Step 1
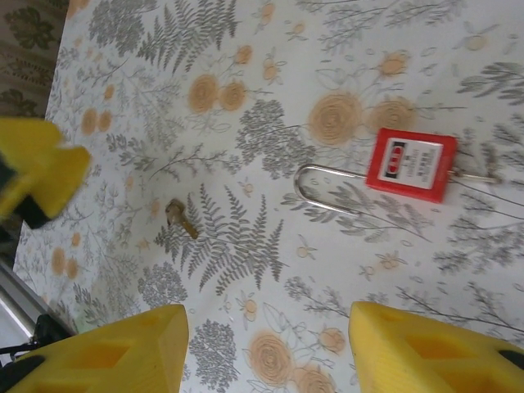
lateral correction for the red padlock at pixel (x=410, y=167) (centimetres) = right by 8.7
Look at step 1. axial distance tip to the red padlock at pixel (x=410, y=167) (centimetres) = 11.0
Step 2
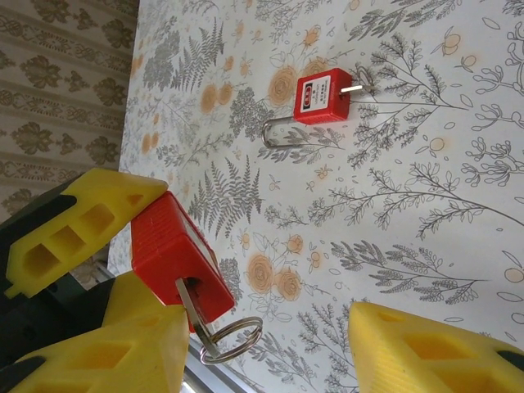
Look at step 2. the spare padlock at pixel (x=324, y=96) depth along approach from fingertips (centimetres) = 20.1
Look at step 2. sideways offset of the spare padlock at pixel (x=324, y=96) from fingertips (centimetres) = right by 5.0
